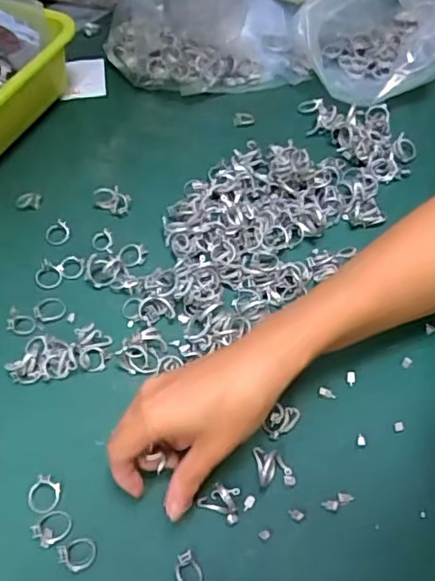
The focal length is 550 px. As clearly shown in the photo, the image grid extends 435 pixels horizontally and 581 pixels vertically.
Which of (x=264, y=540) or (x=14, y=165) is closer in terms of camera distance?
(x=264, y=540)

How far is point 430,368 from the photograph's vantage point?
15.93 inches

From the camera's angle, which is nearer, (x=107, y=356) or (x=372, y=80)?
(x=107, y=356)

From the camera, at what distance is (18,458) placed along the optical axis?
38.8 centimetres

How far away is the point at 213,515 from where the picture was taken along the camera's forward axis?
34.9cm

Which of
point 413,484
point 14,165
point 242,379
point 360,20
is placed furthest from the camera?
point 360,20

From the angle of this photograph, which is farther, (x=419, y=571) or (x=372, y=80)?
(x=372, y=80)

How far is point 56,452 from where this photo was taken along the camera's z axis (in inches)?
15.32

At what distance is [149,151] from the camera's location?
23.62 inches

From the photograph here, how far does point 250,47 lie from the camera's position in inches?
25.48

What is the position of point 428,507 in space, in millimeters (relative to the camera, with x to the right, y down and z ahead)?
(137, 141, 342)

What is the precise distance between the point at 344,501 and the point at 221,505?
0.263ft

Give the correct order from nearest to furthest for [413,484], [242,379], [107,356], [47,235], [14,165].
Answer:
1. [242,379]
2. [413,484]
3. [107,356]
4. [47,235]
5. [14,165]

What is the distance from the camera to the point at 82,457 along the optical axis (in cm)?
38.6

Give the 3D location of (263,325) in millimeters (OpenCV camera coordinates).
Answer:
(28, 22, 332)

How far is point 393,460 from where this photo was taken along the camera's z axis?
14.32 inches

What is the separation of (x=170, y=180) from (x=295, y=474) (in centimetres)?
31.9

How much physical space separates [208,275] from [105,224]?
12.8cm

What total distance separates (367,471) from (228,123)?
394 millimetres

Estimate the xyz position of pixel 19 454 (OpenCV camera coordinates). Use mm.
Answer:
(-141, 118, 389)

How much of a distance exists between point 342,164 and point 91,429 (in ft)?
1.106

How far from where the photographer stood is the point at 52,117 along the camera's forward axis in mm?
628

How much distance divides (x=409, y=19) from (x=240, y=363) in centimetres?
55.2
